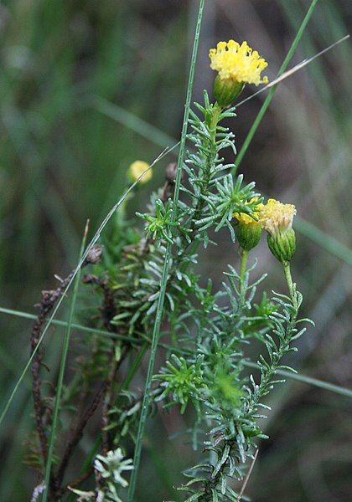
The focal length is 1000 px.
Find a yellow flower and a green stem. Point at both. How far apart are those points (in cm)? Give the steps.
Yellow flower: at (279, 229), depth ≈ 15.7 cm
Green stem: at (165, 268), depth ≈ 15.7 cm
Offset across the image ≈ 1.9 cm
Depth offset = 15.7 - 15.7 = 0.0 cm
Distance = sqrt(offset across the image^2 + depth offset^2) = sqrt(1.9^2 + 0.0^2) = 1.9 cm
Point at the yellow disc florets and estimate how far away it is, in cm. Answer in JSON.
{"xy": [238, 63], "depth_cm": 15.7}
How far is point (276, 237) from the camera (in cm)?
15.7
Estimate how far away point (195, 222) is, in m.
0.157
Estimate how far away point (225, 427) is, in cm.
15.1
